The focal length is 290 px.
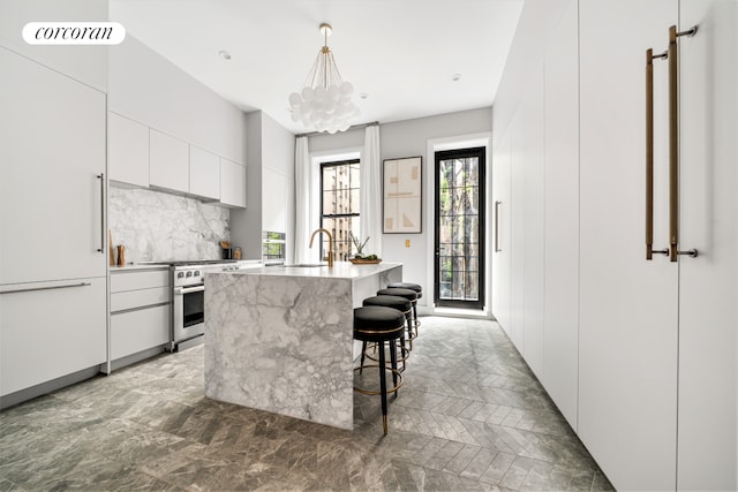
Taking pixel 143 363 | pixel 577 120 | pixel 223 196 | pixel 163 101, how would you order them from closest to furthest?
pixel 577 120, pixel 143 363, pixel 163 101, pixel 223 196

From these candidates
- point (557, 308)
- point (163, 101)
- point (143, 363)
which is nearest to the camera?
point (557, 308)

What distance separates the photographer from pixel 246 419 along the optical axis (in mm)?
1877

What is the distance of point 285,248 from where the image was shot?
207 inches

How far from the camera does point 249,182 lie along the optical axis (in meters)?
4.71

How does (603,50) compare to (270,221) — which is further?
(270,221)

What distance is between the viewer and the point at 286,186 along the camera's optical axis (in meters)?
5.30

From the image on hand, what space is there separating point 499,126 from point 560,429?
3398 mm

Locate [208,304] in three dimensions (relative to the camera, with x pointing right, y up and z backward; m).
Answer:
(-1.17, -0.43, -2.13)

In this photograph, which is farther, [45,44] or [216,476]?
[45,44]

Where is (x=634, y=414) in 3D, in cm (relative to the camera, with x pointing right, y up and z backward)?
(101, -64, -112)

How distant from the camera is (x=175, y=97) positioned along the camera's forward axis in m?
3.54

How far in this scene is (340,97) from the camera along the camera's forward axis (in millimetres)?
2592

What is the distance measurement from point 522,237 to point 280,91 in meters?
3.67

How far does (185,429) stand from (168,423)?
15 centimetres

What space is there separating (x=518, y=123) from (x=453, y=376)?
2.40 m

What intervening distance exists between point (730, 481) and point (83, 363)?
3620mm

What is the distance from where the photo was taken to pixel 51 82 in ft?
7.18

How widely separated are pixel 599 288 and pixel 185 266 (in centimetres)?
358

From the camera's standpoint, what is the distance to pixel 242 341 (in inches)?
79.4

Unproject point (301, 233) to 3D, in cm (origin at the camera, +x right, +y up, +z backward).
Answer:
(-124, 23, -539)

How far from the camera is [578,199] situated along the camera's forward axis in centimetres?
154

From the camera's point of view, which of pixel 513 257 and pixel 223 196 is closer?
pixel 513 257
